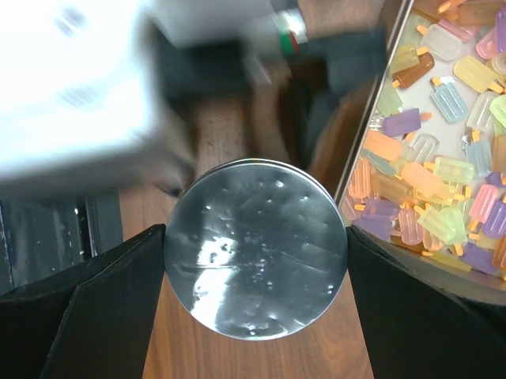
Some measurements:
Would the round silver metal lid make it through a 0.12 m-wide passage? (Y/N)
Y

